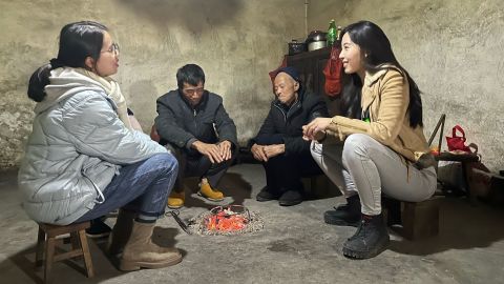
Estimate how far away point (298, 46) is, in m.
5.672
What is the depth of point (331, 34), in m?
4.961
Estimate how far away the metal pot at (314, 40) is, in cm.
519.9
